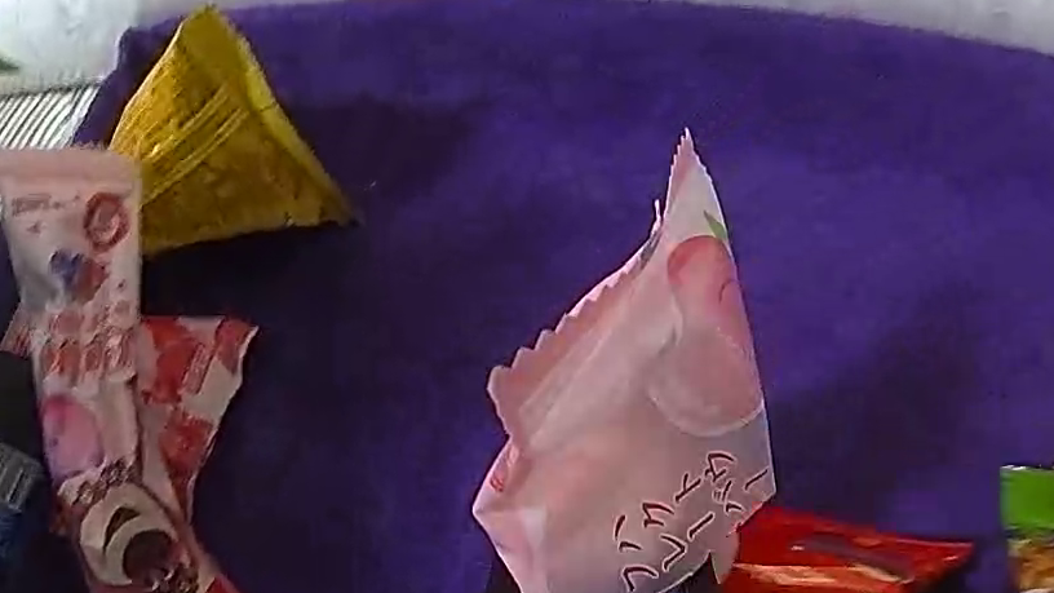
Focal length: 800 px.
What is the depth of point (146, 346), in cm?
16.7
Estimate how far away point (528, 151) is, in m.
0.200
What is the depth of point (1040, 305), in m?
0.157
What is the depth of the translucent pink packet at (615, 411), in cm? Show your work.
Physical size: about 3.4 cm
Endpoints: (534, 345), (746, 517)
Apparent size = sqrt((746 - 534)^2 + (517 - 345)^2) = 273 px
Distance from the camera = focal length * physical size / apparent size = 800 * 3.4 / 273 = 10.0 cm
